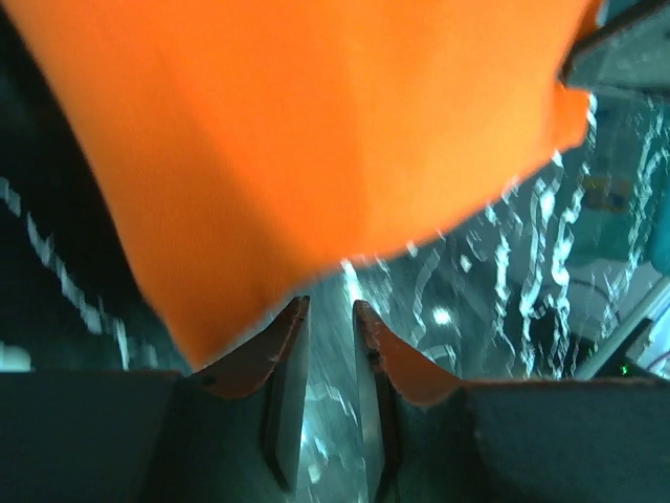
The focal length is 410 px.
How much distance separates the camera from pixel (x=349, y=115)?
About 13.4 centimeters

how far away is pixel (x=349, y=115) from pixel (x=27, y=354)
About 11.6 centimeters

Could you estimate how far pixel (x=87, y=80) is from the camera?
About 9.3 centimeters

